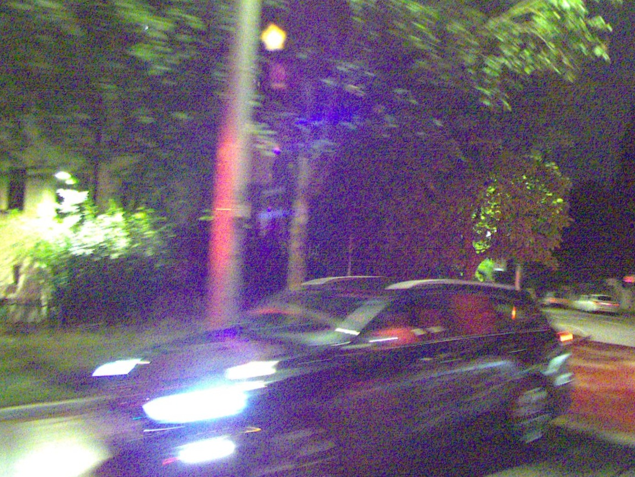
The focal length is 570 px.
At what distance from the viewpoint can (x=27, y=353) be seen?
274 inches

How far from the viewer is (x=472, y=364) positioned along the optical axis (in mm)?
4795

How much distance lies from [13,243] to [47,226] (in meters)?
1.04

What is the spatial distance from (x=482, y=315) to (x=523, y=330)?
542 millimetres

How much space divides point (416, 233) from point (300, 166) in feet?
18.7

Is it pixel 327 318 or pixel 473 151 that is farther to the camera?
pixel 473 151

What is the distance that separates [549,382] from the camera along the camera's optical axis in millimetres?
5523

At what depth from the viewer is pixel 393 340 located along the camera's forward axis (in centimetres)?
407

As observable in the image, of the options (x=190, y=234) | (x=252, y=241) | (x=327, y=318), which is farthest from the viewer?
(x=252, y=241)

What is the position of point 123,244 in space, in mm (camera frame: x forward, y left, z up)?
(13465, 4699, -146)

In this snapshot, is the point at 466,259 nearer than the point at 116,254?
No

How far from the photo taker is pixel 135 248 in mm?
14889

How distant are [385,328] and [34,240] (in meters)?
13.3

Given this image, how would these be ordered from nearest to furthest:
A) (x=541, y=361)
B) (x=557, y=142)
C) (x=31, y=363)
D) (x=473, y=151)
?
(x=541, y=361), (x=31, y=363), (x=473, y=151), (x=557, y=142)

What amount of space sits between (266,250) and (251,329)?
39.2 ft

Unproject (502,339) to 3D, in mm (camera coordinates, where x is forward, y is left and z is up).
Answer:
(5043, -1570, -831)

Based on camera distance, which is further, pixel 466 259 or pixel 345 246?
pixel 466 259

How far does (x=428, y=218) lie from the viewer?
1504 centimetres

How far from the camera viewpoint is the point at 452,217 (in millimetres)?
16914

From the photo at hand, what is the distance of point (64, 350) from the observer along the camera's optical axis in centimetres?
778

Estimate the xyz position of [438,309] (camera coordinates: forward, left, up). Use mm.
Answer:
(4671, -951, -547)

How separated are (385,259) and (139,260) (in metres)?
7.08

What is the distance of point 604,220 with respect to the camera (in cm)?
6652
